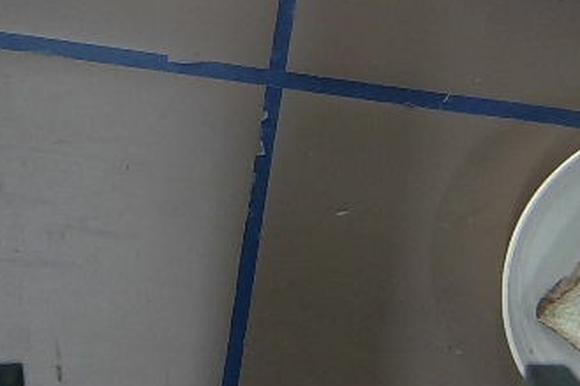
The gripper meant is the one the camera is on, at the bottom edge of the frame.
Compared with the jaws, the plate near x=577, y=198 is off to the right.
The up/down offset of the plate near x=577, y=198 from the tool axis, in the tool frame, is 0.04 m down.
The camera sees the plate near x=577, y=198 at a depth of 0.48 m.
